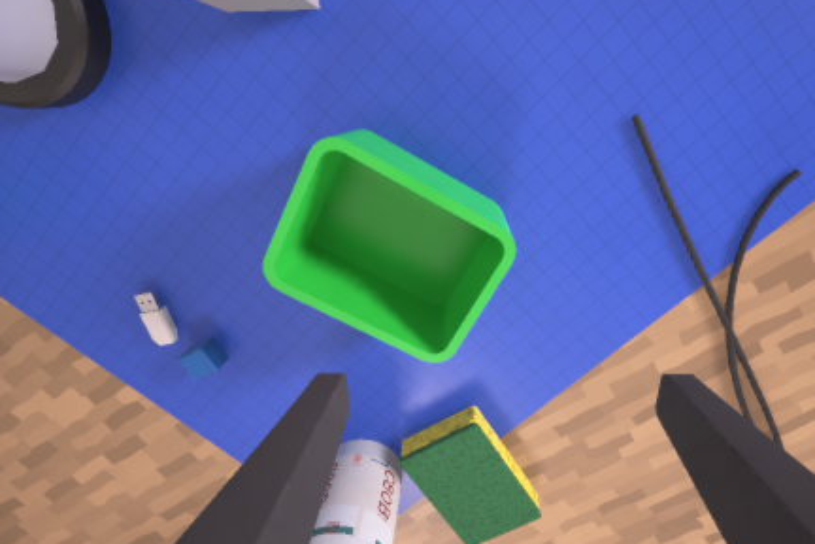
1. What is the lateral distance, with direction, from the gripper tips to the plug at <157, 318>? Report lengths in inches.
left 8.0 in
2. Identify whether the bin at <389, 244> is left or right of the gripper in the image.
left
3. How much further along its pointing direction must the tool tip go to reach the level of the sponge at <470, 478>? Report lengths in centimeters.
16.1 cm
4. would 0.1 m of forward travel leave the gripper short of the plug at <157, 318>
yes
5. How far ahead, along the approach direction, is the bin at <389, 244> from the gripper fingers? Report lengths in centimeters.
18.4 cm
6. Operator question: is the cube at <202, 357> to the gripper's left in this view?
yes
